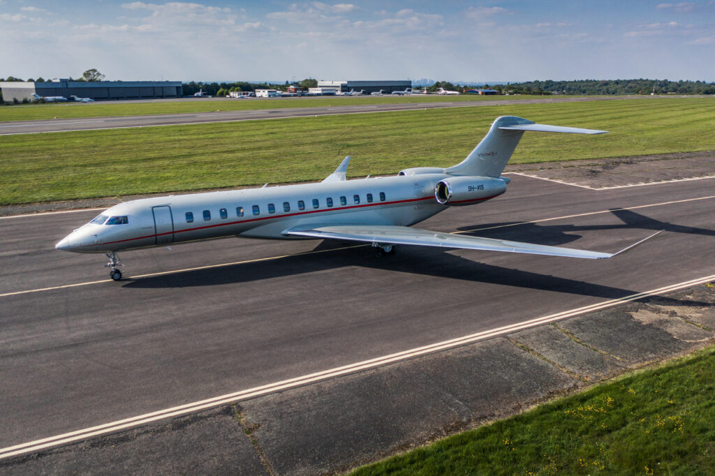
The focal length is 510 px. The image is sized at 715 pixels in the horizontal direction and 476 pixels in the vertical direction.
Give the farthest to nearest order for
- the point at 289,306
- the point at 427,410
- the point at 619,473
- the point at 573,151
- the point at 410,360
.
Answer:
the point at 573,151
the point at 289,306
the point at 410,360
the point at 427,410
the point at 619,473

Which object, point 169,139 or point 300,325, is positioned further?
point 169,139

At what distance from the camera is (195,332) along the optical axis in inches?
631

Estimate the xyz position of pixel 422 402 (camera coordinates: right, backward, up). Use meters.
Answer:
(1.61, -12.45, -4.04)

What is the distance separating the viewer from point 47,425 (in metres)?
11.6

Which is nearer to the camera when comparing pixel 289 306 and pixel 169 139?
pixel 289 306

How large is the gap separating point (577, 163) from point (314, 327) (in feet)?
125

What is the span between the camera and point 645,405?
11961 mm

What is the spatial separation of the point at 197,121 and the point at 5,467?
2806 inches

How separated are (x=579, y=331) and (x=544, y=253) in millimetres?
3236

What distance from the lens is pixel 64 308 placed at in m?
17.8

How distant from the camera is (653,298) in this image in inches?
728

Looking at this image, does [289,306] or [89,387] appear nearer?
[89,387]

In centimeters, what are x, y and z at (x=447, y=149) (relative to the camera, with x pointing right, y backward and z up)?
(941, -5306, 926)

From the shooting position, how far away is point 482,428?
1137 cm

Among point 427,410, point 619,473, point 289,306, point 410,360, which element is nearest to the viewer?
point 619,473

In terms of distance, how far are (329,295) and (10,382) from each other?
996 centimetres

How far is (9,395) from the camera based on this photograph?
1276 centimetres

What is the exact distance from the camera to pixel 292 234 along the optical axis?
21.8m

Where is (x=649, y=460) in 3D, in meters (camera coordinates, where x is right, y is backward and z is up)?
(5.91, -10.23, -4.51)

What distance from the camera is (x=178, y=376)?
13578mm

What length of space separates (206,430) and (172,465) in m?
1.17

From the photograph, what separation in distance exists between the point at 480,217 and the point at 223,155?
29111 mm
